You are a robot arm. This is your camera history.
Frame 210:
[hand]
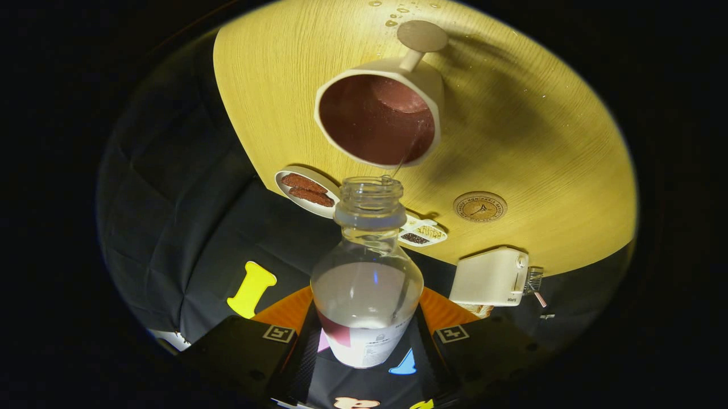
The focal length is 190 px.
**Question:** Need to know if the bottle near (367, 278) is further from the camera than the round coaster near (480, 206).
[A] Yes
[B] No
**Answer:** [B] No

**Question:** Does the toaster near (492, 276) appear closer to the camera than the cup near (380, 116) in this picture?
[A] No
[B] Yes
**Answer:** [A] No

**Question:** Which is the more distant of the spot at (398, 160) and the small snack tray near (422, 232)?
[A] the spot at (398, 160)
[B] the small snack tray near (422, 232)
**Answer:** [B] the small snack tray near (422, 232)

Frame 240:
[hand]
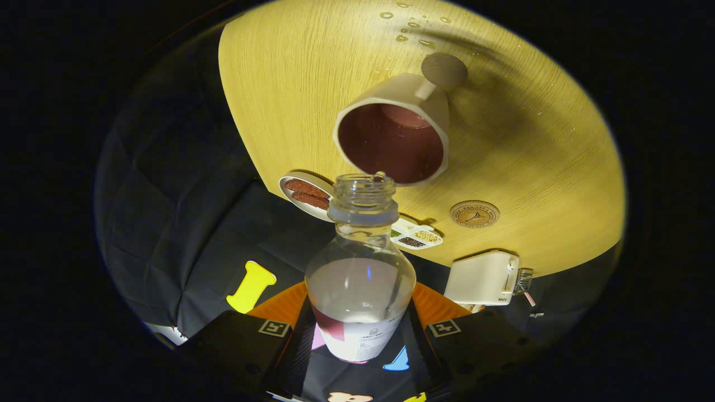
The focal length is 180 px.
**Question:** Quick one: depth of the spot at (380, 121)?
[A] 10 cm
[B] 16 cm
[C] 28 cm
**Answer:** [B] 16 cm

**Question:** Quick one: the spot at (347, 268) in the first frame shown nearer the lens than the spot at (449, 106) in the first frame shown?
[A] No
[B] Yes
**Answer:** [B] Yes

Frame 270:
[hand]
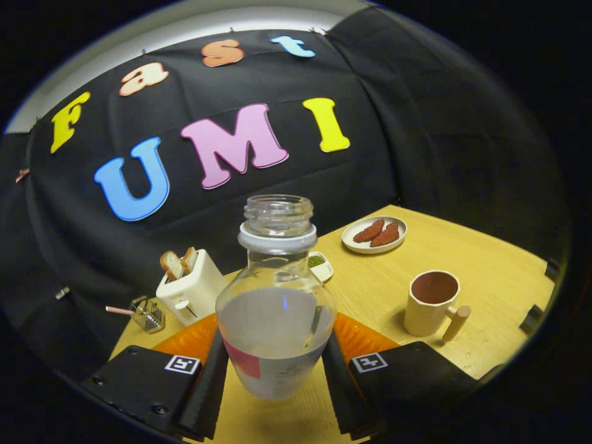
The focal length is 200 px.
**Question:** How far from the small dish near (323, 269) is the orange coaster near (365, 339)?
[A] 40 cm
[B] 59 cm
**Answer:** [A] 40 cm

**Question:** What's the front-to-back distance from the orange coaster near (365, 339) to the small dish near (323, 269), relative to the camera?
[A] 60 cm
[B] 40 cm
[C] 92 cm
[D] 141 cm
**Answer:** [B] 40 cm

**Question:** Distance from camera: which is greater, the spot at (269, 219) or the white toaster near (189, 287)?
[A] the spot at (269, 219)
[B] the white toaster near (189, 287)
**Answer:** [B] the white toaster near (189, 287)

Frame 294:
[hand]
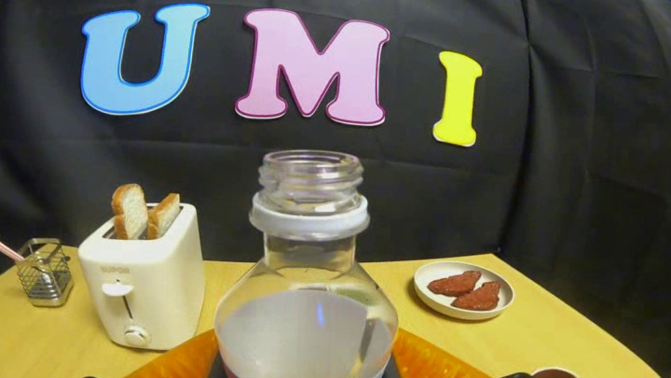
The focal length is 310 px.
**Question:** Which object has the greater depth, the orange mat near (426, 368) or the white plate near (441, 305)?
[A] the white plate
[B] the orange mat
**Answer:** [A] the white plate

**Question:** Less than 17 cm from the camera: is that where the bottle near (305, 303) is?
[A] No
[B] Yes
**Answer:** [B] Yes

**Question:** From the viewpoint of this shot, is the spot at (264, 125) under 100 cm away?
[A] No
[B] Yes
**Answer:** [B] Yes

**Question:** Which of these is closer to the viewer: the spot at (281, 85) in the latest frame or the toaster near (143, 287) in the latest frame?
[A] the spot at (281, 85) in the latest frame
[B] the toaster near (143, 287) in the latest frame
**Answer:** [B] the toaster near (143, 287) in the latest frame

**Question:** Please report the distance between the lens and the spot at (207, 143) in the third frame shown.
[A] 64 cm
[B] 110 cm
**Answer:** [A] 64 cm

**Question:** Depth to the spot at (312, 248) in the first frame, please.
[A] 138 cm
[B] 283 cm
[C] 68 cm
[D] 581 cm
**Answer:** [C] 68 cm

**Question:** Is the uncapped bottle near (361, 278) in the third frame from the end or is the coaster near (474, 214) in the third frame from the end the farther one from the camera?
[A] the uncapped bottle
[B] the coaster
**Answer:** [B] the coaster

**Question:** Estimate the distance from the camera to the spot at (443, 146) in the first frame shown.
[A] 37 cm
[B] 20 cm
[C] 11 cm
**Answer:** [B] 20 cm

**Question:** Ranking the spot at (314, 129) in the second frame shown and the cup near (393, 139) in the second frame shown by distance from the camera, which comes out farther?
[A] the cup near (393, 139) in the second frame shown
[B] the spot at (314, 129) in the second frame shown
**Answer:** [B] the spot at (314, 129) in the second frame shown

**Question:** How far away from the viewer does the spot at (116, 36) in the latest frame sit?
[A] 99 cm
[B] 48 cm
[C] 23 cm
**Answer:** [B] 48 cm

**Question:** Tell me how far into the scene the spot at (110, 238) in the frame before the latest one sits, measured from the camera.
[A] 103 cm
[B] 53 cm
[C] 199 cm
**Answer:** [B] 53 cm

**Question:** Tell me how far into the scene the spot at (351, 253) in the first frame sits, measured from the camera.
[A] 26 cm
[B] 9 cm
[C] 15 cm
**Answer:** [B] 9 cm

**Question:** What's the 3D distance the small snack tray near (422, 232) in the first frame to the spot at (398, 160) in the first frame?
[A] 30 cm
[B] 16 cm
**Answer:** [A] 30 cm

